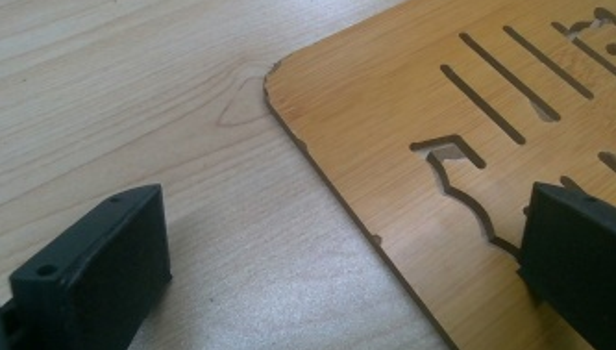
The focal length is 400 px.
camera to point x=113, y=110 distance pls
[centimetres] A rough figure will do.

around 12 centimetres

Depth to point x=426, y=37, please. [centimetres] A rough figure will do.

around 13 centimetres

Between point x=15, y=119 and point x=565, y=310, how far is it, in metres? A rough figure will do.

around 0.15 metres

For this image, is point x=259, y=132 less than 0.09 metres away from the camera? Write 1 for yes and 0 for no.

0

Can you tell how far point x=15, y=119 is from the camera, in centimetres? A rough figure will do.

around 12 centimetres

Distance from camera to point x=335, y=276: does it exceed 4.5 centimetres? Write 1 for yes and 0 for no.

1

